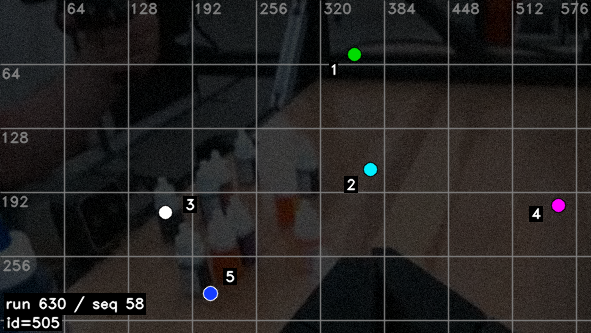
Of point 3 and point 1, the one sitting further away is point 1.
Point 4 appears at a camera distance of 16.5 inches.
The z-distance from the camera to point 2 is 19.9 inches.
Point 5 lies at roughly 14.4 inches from the camera.
